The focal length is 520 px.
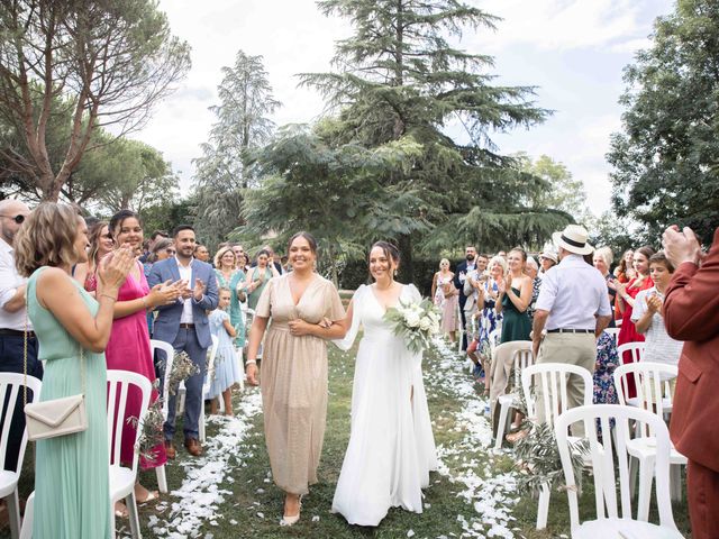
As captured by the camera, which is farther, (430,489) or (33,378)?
(430,489)

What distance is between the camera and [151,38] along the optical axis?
710 inches

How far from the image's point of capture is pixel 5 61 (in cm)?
1521

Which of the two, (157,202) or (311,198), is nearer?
(311,198)

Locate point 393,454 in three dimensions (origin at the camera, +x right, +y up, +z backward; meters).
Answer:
(0.28, -1.52, -4.27)

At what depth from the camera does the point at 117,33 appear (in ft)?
56.7

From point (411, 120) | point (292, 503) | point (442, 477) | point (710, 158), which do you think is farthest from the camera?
point (411, 120)

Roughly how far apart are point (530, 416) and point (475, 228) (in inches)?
609

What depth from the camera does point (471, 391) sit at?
8438 mm

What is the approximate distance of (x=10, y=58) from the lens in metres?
15.3

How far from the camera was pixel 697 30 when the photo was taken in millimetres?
18656

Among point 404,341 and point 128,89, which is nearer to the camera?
point 404,341

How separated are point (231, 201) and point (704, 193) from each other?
2668cm

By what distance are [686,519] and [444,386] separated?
15.6 ft

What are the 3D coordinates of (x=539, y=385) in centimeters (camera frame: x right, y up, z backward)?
(178, -115, -512)

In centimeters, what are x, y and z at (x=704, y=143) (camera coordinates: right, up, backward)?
(1188, 435, -1781)

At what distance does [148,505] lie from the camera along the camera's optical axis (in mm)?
4297

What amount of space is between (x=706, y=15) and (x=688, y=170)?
5695mm

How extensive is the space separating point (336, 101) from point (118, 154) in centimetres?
1190

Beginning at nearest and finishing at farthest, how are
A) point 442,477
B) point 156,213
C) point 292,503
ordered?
point 292,503 → point 442,477 → point 156,213

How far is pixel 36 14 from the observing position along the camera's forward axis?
15.5m

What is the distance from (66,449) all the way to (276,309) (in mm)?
2008

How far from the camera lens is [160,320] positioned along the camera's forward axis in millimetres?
5145
